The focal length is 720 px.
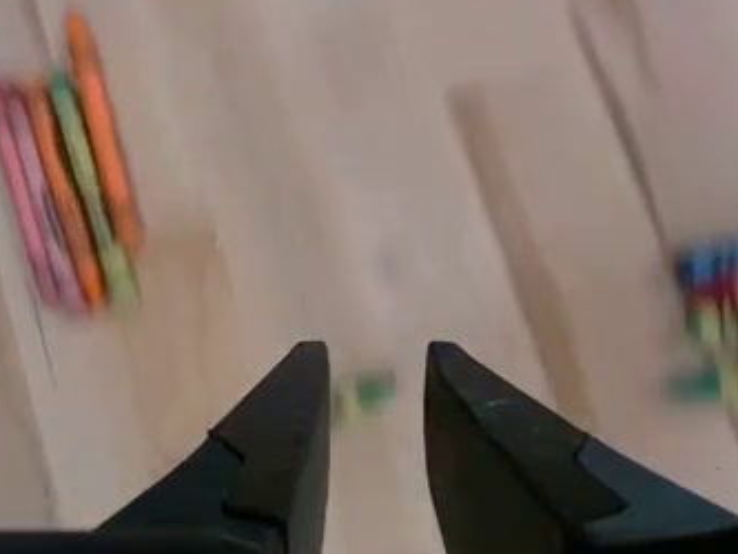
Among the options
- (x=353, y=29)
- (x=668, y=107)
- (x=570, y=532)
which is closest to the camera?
(x=570, y=532)

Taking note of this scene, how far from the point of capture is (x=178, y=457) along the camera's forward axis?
0.802 ft

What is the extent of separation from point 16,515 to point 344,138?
0.598 feet

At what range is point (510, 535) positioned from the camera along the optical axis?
7.5cm

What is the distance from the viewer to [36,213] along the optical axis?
25.2 cm

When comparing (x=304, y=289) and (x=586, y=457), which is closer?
(x=586, y=457)

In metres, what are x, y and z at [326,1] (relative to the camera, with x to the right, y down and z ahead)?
(-0.014, -0.092, 0.236)

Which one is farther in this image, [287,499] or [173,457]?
[173,457]

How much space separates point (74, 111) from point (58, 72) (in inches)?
0.77

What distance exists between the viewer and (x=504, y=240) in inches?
8.77

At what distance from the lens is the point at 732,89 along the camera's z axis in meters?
0.209

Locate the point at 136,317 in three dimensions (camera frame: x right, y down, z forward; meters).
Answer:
(-0.082, 0.014, 0.249)

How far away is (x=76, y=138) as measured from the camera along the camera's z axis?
25.0cm

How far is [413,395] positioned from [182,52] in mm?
142

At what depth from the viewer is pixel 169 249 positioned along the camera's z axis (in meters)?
0.247

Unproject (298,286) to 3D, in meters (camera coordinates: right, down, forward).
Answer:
(-0.024, 0.003, 0.237)

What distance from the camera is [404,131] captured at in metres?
0.230

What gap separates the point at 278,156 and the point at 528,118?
0.267 ft

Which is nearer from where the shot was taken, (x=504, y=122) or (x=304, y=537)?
(x=304, y=537)

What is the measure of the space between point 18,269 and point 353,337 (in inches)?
5.15

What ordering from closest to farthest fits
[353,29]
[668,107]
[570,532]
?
[570,532], [668,107], [353,29]

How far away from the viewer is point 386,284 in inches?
9.07

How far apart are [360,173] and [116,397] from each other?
117mm
